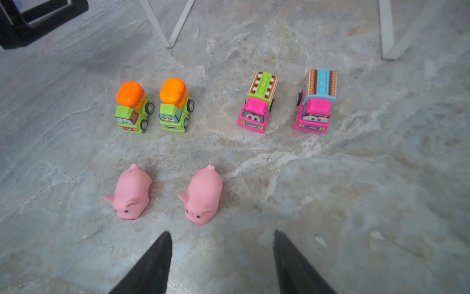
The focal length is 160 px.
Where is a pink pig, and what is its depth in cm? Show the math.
Pixel: (129, 199)
Endpoints: (117, 183), (146, 205)
Span in the image = √((146 - 117)² + (205 - 183)²) = 36 px
Actual span ≈ 3.4 cm
Depth = focal length × actual span / span in the image = 160 × 3.4 / 36 = 15.1 cm
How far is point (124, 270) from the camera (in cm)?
15.3
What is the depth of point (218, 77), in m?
0.219
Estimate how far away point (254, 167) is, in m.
0.167
